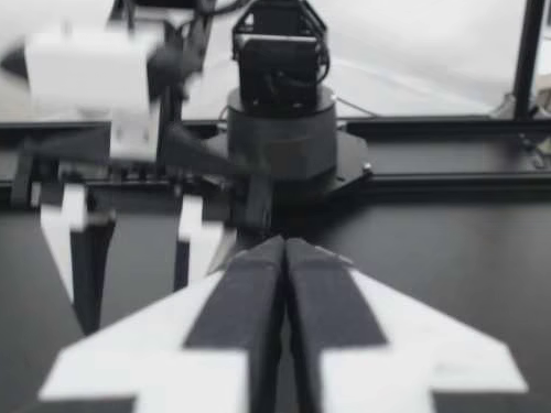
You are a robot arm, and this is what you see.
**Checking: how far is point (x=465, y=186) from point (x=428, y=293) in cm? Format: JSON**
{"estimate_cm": 20.3}

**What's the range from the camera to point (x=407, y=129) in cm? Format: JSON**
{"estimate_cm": 90.7}

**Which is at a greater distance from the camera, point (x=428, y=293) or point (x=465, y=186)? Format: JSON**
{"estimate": "point (x=465, y=186)"}

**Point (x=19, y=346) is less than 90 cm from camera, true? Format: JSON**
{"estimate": true}

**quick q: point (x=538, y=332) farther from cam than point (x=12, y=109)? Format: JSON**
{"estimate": false}

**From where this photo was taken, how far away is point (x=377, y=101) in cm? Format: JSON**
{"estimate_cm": 99.4}

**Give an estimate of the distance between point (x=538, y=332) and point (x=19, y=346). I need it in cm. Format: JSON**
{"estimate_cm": 41.7}

